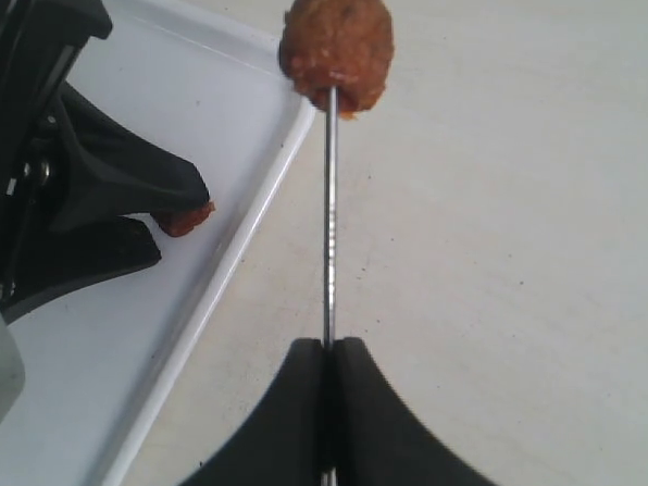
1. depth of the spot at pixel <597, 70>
0.202m
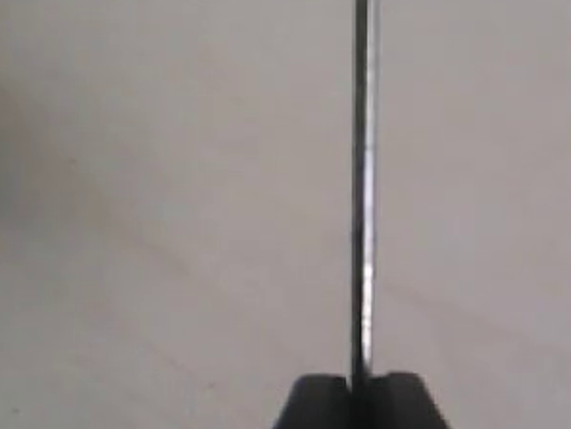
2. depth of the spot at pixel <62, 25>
0.159m
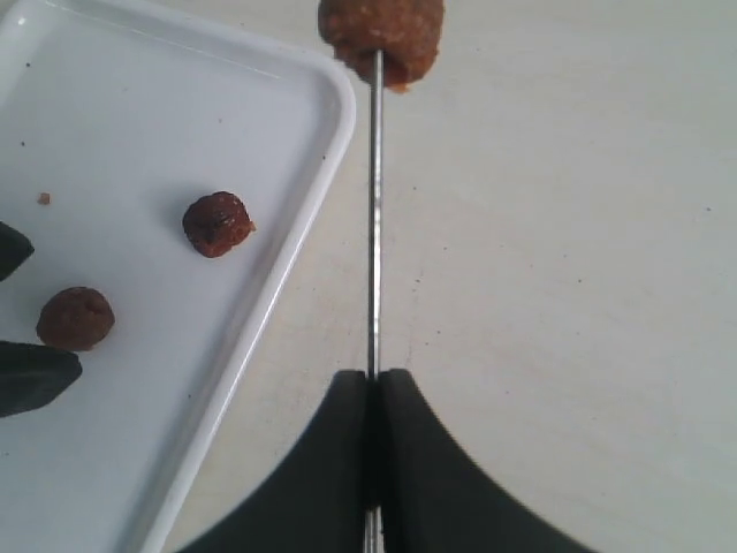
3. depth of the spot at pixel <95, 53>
0.276m
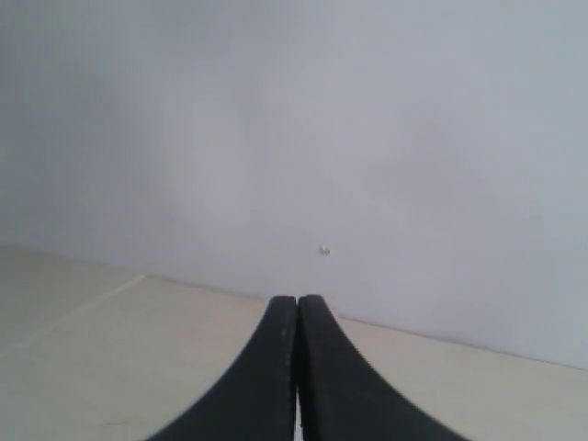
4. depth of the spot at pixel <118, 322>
0.840m
